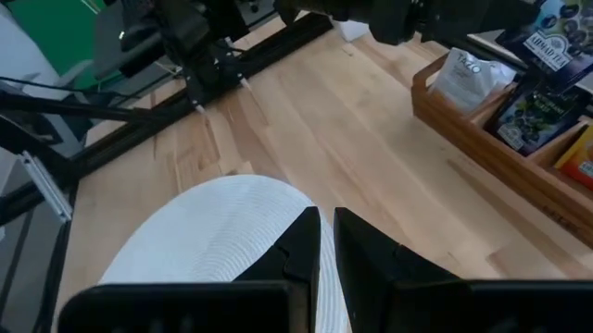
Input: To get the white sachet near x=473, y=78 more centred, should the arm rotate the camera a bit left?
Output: no
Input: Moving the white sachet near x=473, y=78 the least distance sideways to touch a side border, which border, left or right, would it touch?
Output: right
